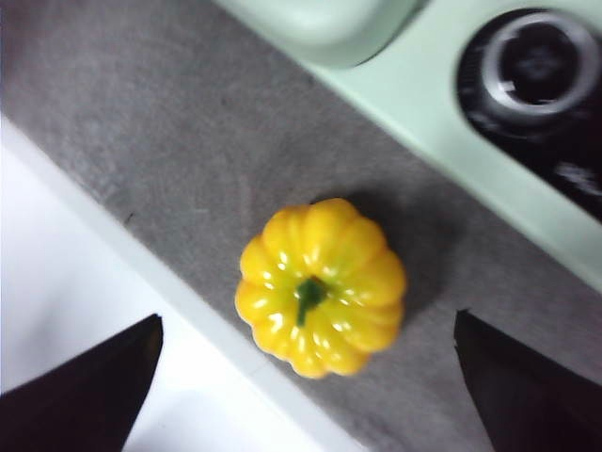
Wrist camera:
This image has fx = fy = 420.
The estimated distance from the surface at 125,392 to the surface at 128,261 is 189mm.
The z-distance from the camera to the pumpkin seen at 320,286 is 186mm.
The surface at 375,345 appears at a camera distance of 186mm.
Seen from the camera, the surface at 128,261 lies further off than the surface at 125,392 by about 173mm.
